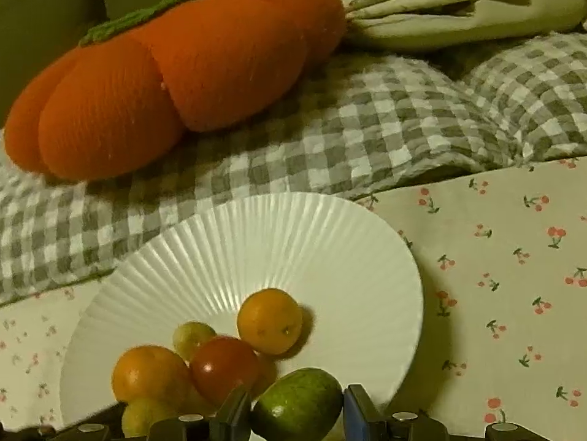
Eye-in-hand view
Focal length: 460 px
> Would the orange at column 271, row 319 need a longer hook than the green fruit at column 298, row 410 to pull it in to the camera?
yes
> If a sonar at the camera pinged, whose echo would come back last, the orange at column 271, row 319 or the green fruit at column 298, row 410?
the orange
